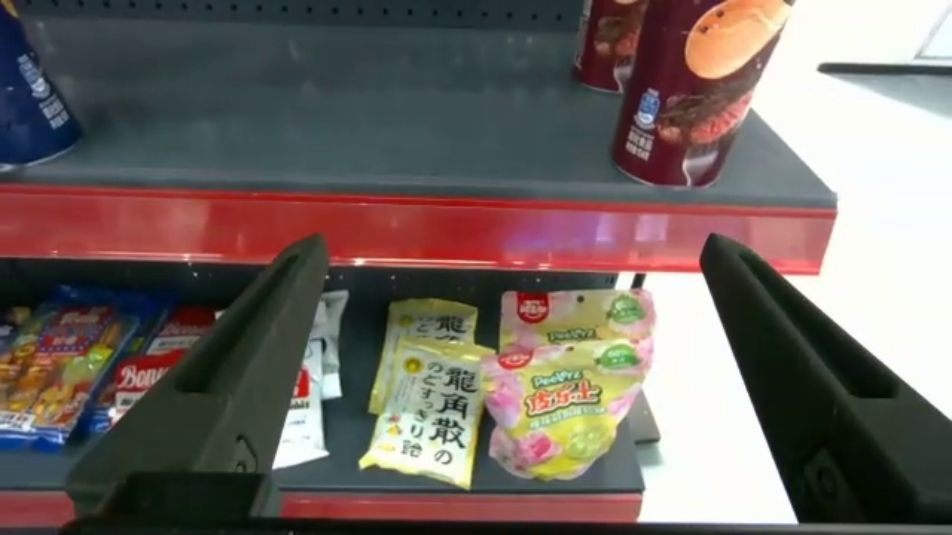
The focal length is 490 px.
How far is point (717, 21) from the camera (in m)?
0.213
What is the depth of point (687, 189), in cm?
26.6
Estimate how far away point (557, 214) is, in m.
0.261
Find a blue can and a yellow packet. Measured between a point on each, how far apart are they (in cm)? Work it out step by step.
Blue can: at (40, 133), depth ≈ 25.7 cm
Yellow packet: at (427, 421), depth ≈ 59.9 cm
Difference across the image ≈ 31.4 cm
Depth difference = 59.9 - 25.7 = 34.2 cm
Total distance = √(difference across the image² + depth difference²) = √(31.4² + 34.2²) = 46.4 cm
